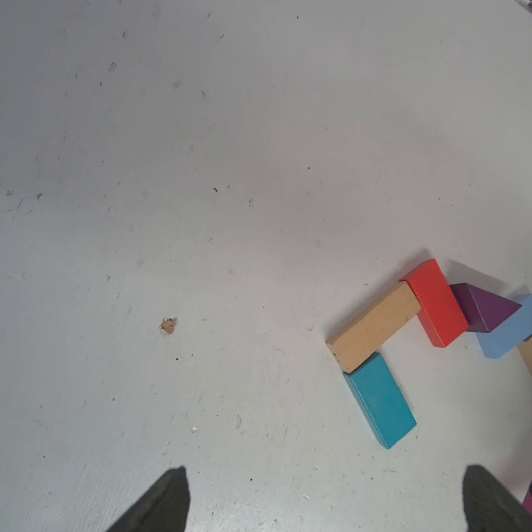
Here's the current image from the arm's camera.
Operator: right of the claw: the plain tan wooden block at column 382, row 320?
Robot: yep
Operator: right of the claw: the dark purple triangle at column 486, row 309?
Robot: yep
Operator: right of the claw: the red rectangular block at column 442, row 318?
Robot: yep
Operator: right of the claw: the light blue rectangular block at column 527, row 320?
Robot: yep
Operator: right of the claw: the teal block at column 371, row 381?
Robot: yep
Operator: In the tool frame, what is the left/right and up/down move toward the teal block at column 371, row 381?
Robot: right by 5.3 centimeters and down by 8.9 centimeters
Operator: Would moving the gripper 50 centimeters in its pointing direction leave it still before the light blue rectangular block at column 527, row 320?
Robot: nope
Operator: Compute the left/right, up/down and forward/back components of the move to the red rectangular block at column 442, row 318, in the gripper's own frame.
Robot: right by 11.3 centimeters, down by 6.1 centimeters and forward by 16.2 centimeters
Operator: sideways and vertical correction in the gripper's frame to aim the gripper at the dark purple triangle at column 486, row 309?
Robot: right by 14.6 centimeters and down by 5.4 centimeters
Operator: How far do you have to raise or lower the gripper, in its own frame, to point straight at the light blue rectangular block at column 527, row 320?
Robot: down by 7.7 centimeters
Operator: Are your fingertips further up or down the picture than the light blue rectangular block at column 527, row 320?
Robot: down
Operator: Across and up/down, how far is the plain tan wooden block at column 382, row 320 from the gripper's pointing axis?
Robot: right by 6.2 centimeters and down by 5.5 centimeters
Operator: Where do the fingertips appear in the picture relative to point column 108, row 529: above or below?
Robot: above
